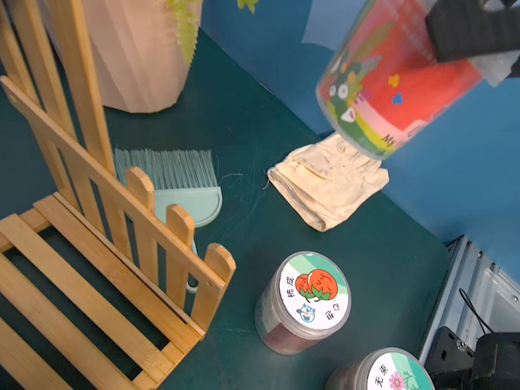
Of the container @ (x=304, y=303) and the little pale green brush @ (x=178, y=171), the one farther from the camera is the little pale green brush.
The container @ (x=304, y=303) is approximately 77 millimeters in width.
